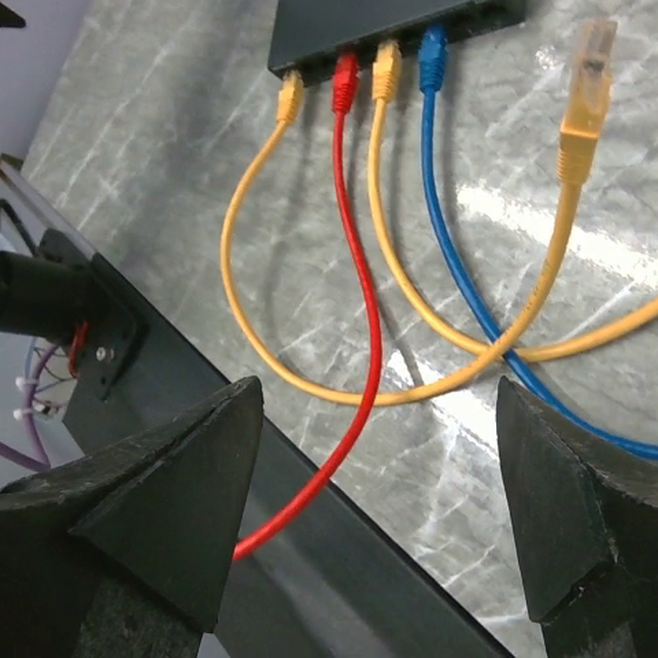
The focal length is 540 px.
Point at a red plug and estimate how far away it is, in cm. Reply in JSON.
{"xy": [347, 65], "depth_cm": 30.8}
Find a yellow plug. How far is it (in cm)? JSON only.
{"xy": [387, 67], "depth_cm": 29.0}
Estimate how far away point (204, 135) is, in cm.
40.5
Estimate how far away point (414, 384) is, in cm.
27.0
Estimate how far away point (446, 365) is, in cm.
26.2
